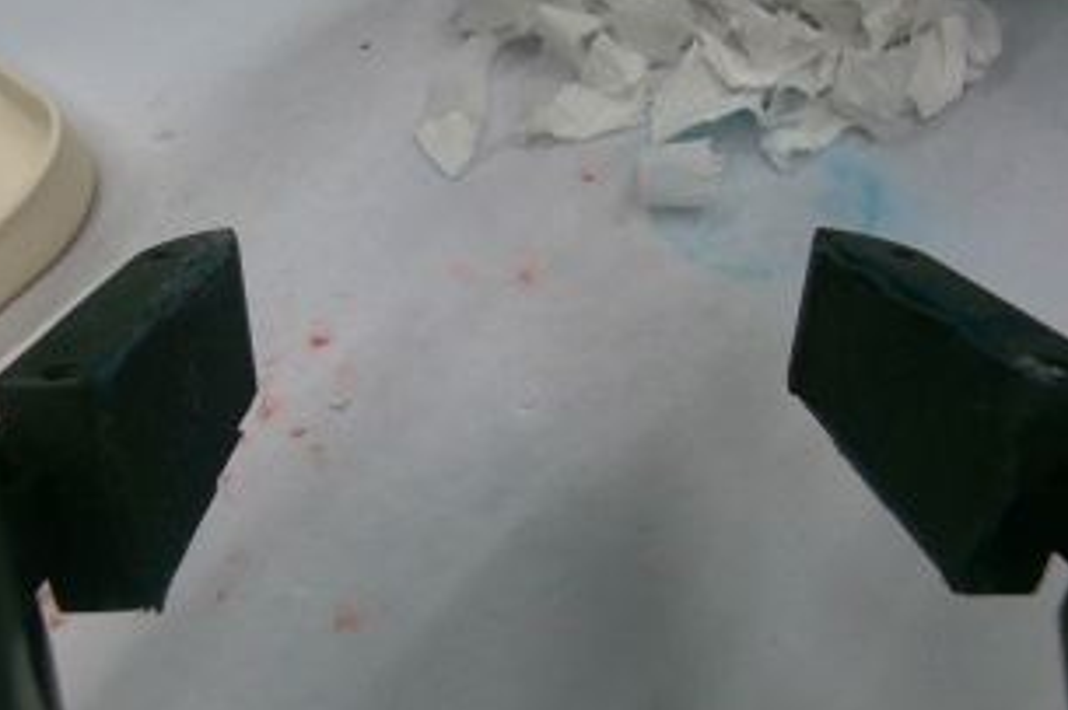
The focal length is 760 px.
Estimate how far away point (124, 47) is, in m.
0.240
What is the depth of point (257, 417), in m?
0.154
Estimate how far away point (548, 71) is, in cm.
19.1
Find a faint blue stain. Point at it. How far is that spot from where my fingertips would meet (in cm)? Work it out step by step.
Where the fingertips would meet: pixel (517, 292), depth ≈ 10.8 cm
Faint blue stain: pixel (744, 236), depth ≈ 15.4 cm
Forward = object depth - fingertip depth = 15.4 - 10.8 = 4.6 cm
Right of the fingertips ≈ 4.8 cm
Down from the fingertips ≈ -1.4 cm
Straight-line distance = √(forward² + right² + down²) = √(4.6² + 4.8² + (-1.4)²) = 6.8 cm
